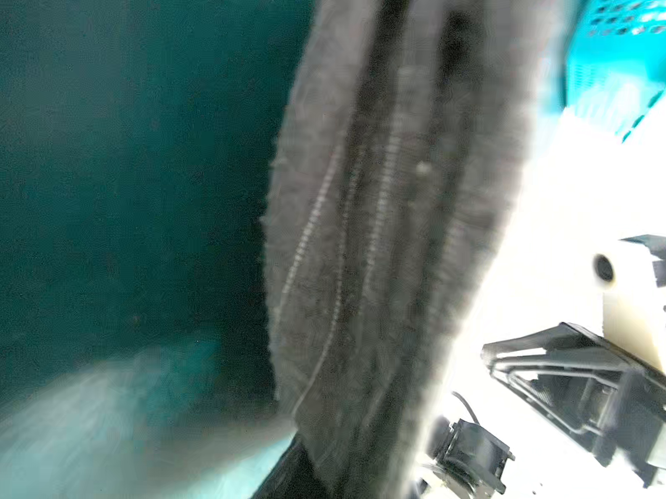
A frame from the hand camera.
the point at (590, 45) or the point at (659, 476) nearer to camera
[1] the point at (659, 476) [2] the point at (590, 45)
Answer: 1
Judging by depth only, is the point at (380, 387) nearer to the viewer than the point at (539, 344)?
[1] Yes [2] No
Answer: 1
Tell me by how much the point at (595, 453) is farther from the camera than the point at (19, 93).
[1] 7.8 cm [2] 25.6 cm [3] 14.1 cm
Answer: 3
how far the point at (293, 434) from the point at (659, 476)
[1] 15.9 cm [2] 24.6 cm [3] 38.1 cm
Answer: 2
The point at (293, 434): more than 20 cm from the lens or not?
[1] No [2] Yes
Answer: 1
